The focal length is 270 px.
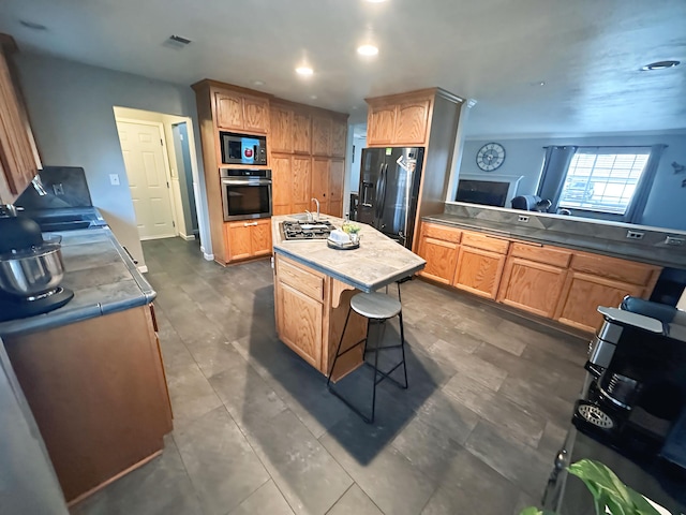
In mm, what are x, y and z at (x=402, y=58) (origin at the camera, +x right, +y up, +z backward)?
(500, 1673, -2301)

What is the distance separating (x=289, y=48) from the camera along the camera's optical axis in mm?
2211

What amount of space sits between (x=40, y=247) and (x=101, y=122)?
2689 millimetres

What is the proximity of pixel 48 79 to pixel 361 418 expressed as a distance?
4.15 m

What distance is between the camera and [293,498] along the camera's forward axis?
1.27m

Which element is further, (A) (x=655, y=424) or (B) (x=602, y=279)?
(B) (x=602, y=279)

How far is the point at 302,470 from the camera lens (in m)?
1.39

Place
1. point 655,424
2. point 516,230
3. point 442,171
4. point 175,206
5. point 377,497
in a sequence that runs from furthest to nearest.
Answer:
point 175,206
point 442,171
point 516,230
point 377,497
point 655,424

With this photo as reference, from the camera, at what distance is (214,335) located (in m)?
2.43

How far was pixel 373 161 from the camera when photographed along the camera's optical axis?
12.3ft

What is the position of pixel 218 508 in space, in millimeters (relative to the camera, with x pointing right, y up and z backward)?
(-559, -1121, -1225)

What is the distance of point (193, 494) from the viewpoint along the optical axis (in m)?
1.27

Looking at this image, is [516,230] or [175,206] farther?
[175,206]

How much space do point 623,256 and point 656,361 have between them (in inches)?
83.9

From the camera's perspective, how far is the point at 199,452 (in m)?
1.46

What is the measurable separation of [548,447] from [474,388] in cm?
49

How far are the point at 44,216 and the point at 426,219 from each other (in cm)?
401

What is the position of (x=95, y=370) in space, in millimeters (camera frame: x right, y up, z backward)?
(-1061, -485, -1174)

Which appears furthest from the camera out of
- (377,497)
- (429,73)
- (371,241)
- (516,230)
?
(516,230)

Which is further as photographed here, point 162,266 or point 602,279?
point 162,266

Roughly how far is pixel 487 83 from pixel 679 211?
5.66 meters

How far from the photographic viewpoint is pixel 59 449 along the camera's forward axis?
1149mm

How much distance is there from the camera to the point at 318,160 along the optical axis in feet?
15.5
